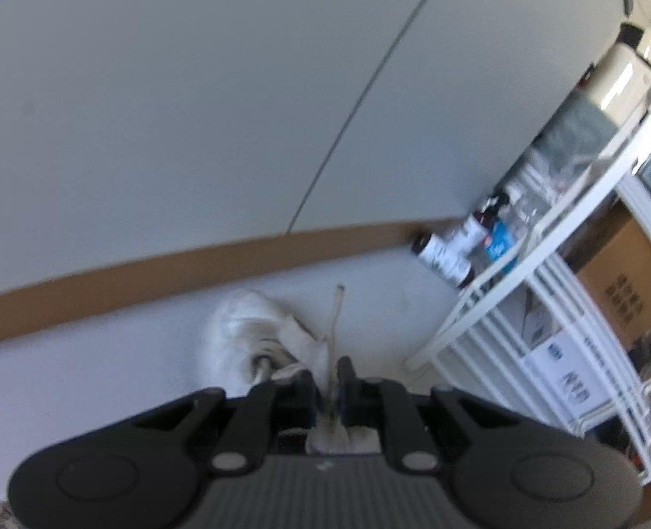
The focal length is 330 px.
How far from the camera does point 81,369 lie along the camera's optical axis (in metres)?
0.23

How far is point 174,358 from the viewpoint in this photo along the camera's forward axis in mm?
282

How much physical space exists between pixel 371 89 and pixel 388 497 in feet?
0.94

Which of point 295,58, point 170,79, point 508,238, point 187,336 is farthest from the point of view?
point 508,238

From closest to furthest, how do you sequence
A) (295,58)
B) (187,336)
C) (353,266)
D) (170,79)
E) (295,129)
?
(170,79), (295,58), (295,129), (187,336), (353,266)

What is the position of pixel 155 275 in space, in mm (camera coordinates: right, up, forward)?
(-168, -9, 290)

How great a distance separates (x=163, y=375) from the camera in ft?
0.87

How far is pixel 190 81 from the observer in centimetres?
16.5

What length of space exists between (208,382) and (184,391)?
0.03 metres

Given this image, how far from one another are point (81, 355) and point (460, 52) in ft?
1.56

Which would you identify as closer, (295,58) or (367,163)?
(295,58)

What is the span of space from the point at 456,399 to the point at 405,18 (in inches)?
10.55

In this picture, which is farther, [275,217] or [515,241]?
[515,241]

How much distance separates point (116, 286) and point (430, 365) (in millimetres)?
414

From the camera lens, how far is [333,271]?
0.48 metres

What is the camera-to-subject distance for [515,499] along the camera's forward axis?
1.48 inches

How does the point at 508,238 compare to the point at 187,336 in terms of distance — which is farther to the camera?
the point at 508,238

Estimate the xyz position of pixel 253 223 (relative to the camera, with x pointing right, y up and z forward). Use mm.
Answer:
(-72, 41, 317)

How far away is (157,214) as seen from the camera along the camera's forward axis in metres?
0.23

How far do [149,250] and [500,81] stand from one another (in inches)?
17.72

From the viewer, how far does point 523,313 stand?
0.69 m

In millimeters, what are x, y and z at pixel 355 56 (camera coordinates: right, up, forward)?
(23, 164, 215)

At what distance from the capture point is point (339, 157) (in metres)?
0.31
